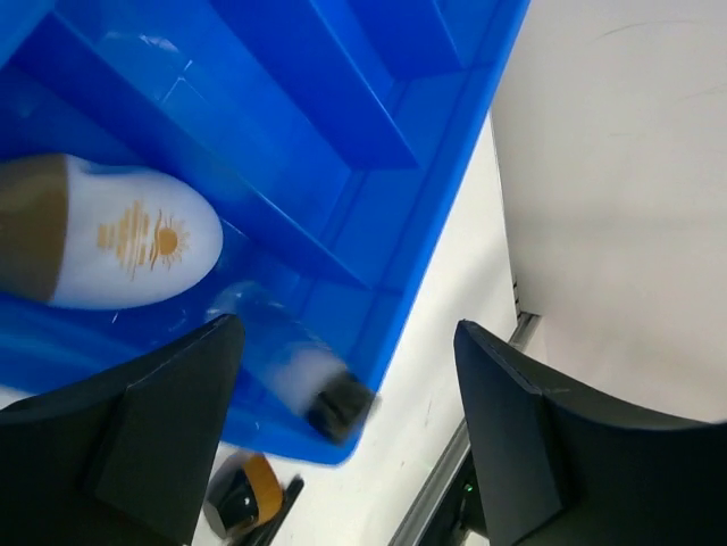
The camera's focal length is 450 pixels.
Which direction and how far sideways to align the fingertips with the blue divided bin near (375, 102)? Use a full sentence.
With respect to the gripper tips, the lateral displacement of the blue divided bin near (375, 102) is 1.1 centimeters to the right.

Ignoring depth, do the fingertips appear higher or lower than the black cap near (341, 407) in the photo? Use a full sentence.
In the photo, the fingertips appear higher than the black cap near (341, 407).

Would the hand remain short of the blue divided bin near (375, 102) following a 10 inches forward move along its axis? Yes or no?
No.

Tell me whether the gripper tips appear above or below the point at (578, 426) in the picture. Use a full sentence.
In the picture, the gripper tips are above the point at (578, 426).

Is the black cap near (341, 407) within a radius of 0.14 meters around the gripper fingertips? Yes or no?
Yes.

